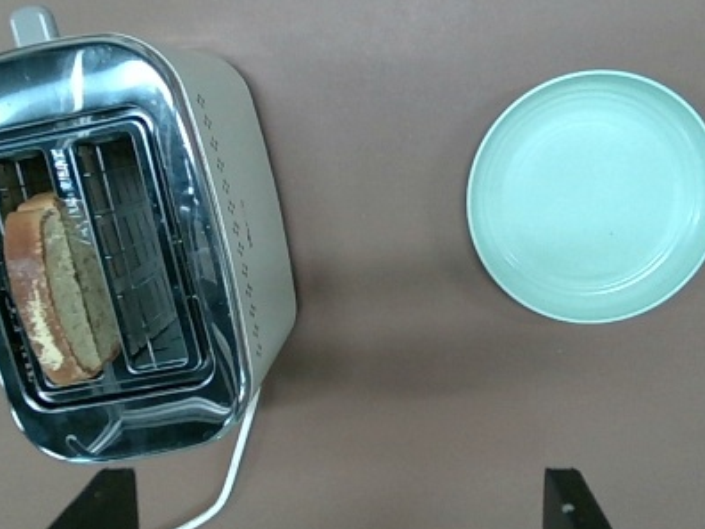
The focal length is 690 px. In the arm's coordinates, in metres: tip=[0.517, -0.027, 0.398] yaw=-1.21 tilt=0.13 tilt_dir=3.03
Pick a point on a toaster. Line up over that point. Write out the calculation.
Toaster: at (141, 134)
Where the gripper would land: (402, 198)
Error right in the image ~ -0.136 m
Error up in the image ~ 0.068 m
Image right, in the arm's axes = (cos(yaw), sin(yaw)) = (cos(-1.21), sin(-1.21)) = (0.353, -0.936)
Image up, in the arm's axes = (-sin(yaw), cos(yaw)) = (0.936, 0.353)
Move = error right * image right + error up * image up = -0.136 * (0.353, -0.936) + 0.068 * (0.936, 0.353) = (0.016, 0.151) m
Goal = tip + move = (0.517, -0.027) + (0.016, 0.151) = (0.533, 0.124) m
Length of the move = sqrt(0.016**2 + 0.151**2) = 0.152 m
Lined up before the move (within 0.02 m)? 0.152 >= 0.02, so no
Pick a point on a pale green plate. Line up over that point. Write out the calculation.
Pale green plate: at (597, 182)
Where the gripper would land: (402, 198)
Error right in the image ~ 0.156 m
Error up in the image ~ 0.012 m
Image right, in the arm's axes = (cos(yaw), sin(yaw)) = (cos(-1.21), sin(-1.21)) = (0.353, -0.936)
Image up, in the arm's axes = (-sin(yaw), cos(yaw)) = (0.936, 0.353)
Move = error right * image right + error up * image up = 0.156 * (0.353, -0.936) + 0.012 * (0.936, 0.353) = (0.066, -0.142) m
Goal = tip + move = (0.517, -0.027) + (0.066, -0.142) = (0.583, -0.169) m
Length of the move = sqrt(0.066**2 + (-0.142)**2) = 0.157 m
Lined up before the move (within 0.02 m)? 0.157 >= 0.02, so no
